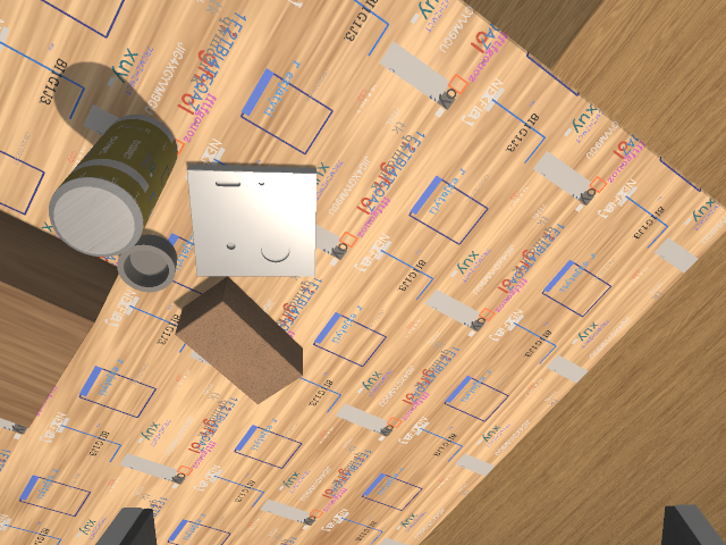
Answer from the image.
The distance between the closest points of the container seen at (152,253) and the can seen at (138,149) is 5 cm.
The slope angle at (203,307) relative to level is 89 degrees.
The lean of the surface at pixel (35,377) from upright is 90 degrees.
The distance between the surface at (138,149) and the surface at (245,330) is 18 cm.
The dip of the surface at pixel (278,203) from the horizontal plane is 0 degrees.
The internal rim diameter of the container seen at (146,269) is 4 cm.
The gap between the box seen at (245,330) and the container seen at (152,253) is 3 cm.
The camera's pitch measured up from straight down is 31 degrees.
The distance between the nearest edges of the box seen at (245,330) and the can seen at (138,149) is 10 cm.
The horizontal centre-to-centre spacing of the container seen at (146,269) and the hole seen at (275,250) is 11 cm.
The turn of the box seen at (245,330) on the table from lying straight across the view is 54 degrees.
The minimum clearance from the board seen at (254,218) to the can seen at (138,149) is 1 cm.
